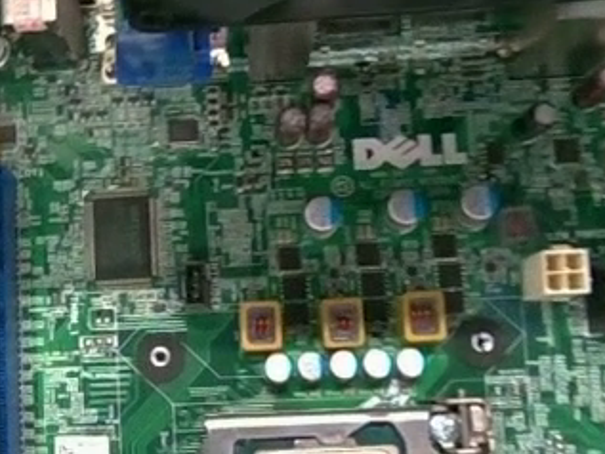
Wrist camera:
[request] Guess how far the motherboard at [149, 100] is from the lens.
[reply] 7.4 in.
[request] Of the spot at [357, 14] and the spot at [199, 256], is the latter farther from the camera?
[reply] Yes.
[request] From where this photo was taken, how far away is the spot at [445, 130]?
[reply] 7.5 in.
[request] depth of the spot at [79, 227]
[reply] 7.0 in.
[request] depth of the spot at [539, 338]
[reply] 7.2 in.
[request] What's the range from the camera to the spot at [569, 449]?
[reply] 7.0 in.
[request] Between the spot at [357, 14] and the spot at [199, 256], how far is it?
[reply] 2.7 in.
